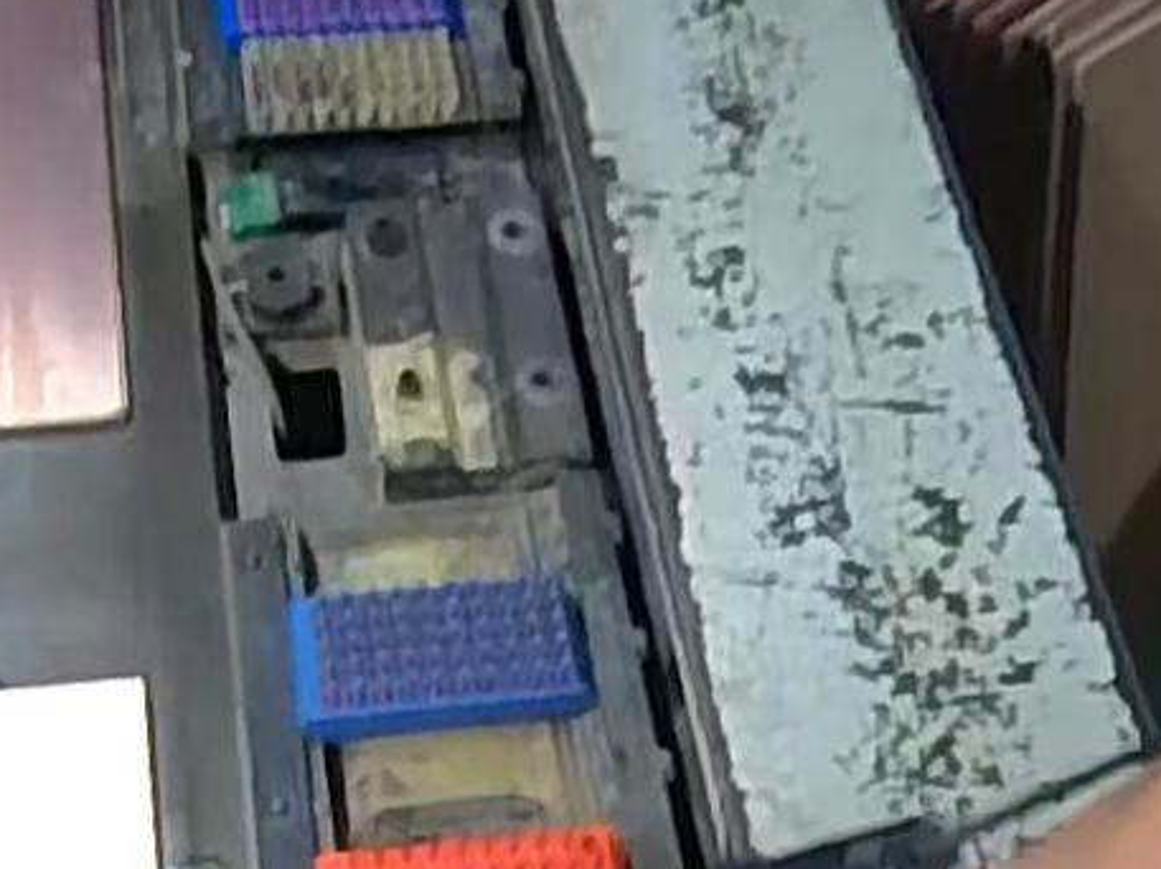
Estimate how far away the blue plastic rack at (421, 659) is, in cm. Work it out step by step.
Endpoints: (289, 671), (587, 642)
Actual span ≈ 11.7 cm
Span in pixels = √((587 - 289)² + (671 - 642)²) = 299 px
Focal length ≈ 1750 px
Distance = focal length · actual span / span in pixels = 1750 · 11.7 / 299 = 68.5 cm
